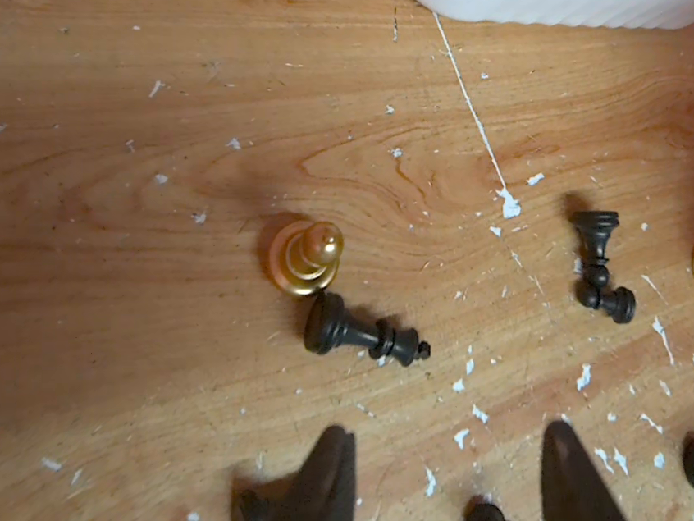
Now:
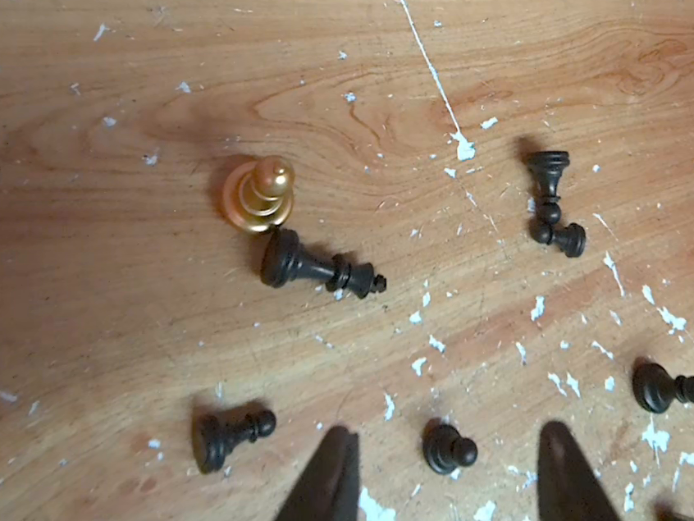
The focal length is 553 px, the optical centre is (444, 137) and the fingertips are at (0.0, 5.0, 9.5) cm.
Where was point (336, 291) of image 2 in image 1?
[379, 358]
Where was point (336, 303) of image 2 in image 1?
[379, 369]
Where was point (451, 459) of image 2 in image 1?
out of view
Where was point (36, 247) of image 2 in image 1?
[86, 308]
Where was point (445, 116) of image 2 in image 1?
[491, 172]
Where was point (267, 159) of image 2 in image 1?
[316, 223]
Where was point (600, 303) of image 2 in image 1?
[648, 373]
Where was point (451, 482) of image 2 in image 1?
out of view
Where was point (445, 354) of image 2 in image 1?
[488, 425]
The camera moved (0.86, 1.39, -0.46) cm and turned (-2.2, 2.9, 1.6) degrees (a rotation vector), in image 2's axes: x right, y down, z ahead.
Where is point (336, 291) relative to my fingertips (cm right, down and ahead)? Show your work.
Same point in image 1: (379, 358)
Lens distortion: small, but non-square pixels can throw off triangulation
Depth: about 21.0 cm
Right of the camera: about -4.1 cm
Down from the camera: about 5.5 cm
From the fingertips = (right, down, depth) - fingertips = (-4.1, 5.5, 21.0) - (0.0, 5.0, 9.5) = (-4.1, 0.5, 11.5) cm
Would closing now pinch that exact spot? no
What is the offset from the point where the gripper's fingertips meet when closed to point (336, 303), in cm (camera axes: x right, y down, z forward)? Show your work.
Same point in image 1: (379, 369)
Lens distortion: small, but non-square pixels can throw off triangulation
Depth: about 20.9 cm
Right of the camera: about -4.1 cm
Down from the camera: about 5.9 cm
From the fingertips = (right, down, depth) - fingertips = (-4.1, 5.9, 20.9) - (0.0, 5.0, 9.5) = (-4.1, 0.9, 11.4) cm
Would closing now pinch that exact spot? no
